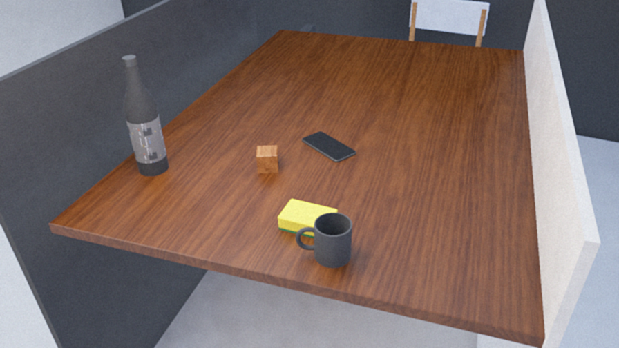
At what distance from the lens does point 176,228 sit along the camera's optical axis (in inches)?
42.94

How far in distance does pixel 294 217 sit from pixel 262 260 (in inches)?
4.61

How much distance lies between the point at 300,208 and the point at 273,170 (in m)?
0.208

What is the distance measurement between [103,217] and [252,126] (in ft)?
1.713

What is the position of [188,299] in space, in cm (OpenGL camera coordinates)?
(-50.6, -52.3, -207.8)

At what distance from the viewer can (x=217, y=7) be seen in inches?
75.62

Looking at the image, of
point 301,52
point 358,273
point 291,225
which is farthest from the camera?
point 301,52

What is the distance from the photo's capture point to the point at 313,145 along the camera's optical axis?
1.366 m

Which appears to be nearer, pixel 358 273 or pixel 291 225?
pixel 358 273

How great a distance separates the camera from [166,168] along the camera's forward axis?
4.219ft

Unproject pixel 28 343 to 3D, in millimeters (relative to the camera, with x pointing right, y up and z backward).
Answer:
(-1075, -649, -1906)

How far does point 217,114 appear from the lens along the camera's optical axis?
1552 mm

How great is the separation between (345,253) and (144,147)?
1.894 ft

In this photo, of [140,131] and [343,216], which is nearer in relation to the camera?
[343,216]

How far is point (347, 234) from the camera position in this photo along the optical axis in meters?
0.948

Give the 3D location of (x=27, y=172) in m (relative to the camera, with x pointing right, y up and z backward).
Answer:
(-0.672, 0.004, -1.188)

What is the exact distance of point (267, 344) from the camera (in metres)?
1.882

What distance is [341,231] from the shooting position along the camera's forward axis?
39.99 inches

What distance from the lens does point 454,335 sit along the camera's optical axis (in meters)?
1.901

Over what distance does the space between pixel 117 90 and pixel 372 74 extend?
2.844ft

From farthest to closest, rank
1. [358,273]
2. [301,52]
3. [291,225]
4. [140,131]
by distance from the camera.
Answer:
1. [301,52]
2. [140,131]
3. [291,225]
4. [358,273]

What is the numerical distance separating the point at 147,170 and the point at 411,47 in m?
1.230
